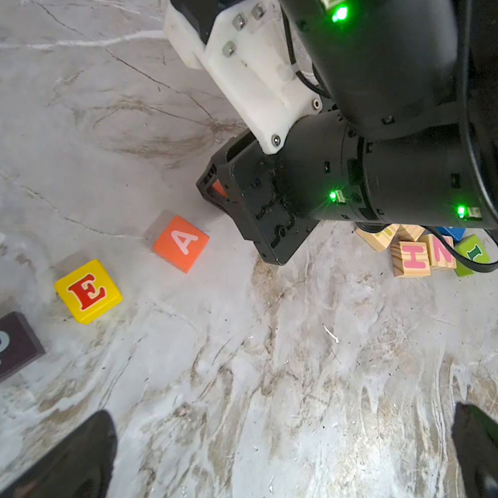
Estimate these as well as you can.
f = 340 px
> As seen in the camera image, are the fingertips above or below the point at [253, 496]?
above
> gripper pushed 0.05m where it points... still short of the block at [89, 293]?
yes
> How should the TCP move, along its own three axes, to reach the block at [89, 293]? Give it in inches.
4.9in left, 1.6in down and 4.5in forward
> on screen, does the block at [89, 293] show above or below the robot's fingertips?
above
